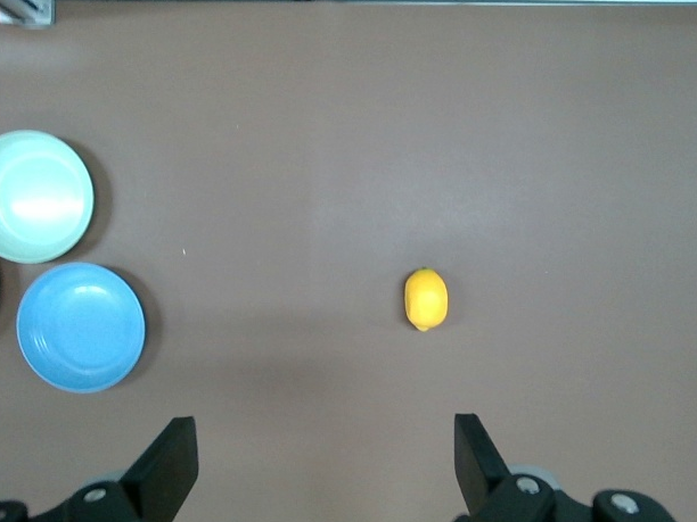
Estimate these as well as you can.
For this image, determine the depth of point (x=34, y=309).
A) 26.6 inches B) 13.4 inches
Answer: A
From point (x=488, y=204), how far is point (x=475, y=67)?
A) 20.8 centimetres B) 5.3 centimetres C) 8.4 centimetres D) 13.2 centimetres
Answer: A
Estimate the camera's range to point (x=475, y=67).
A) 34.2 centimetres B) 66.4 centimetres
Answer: B
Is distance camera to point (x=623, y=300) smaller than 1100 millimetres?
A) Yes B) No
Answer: A
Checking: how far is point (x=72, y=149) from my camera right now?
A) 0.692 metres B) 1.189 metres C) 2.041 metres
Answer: A
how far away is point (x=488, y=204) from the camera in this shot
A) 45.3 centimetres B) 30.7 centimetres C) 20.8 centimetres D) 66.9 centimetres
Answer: D
